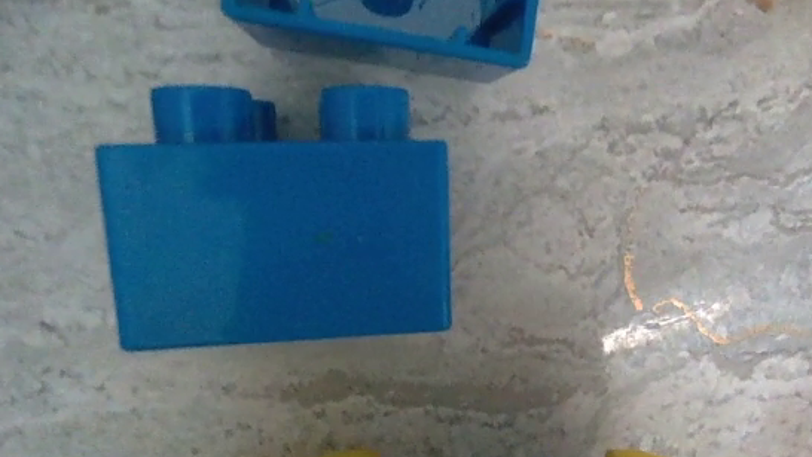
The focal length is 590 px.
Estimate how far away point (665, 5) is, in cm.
8.9
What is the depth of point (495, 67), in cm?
6.6
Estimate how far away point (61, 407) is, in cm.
8.4
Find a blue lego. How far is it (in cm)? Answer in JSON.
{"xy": [249, 238], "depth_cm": 5.4}
